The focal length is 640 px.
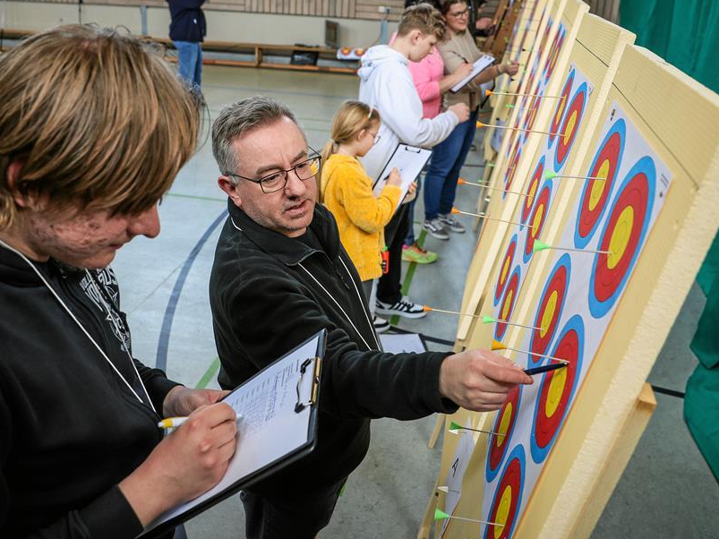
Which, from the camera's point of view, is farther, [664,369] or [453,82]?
[453,82]

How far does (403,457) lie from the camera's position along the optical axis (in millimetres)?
2487

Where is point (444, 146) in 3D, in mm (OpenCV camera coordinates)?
(560, -810, 4230)

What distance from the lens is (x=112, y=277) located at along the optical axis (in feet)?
3.81

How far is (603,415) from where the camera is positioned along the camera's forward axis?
0.67 m

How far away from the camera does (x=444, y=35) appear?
3.70 metres

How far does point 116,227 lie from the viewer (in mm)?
780

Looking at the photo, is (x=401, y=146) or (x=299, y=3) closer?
(x=401, y=146)

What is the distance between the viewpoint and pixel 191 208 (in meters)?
4.98

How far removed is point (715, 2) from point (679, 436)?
9.01 ft

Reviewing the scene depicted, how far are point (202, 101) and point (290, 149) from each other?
18.7 inches

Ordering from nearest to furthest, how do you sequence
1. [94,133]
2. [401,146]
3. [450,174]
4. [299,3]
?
1. [94,133]
2. [401,146]
3. [450,174]
4. [299,3]

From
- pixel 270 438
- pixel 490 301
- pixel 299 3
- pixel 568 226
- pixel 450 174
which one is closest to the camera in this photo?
pixel 270 438

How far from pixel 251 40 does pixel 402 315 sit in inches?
354

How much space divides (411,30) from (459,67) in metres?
0.84

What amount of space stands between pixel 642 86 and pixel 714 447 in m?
2.12

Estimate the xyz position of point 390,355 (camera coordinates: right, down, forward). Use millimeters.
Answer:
(56, 154, 1147)

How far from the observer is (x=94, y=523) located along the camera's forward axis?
2.66 ft

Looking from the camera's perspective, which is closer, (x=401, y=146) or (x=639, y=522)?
(x=639, y=522)

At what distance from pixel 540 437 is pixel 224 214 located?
4.30 metres

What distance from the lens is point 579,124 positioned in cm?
138

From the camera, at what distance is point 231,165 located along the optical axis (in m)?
1.43

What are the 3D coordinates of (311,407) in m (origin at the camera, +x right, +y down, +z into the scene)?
(-0.06, 0.18, 0.84)
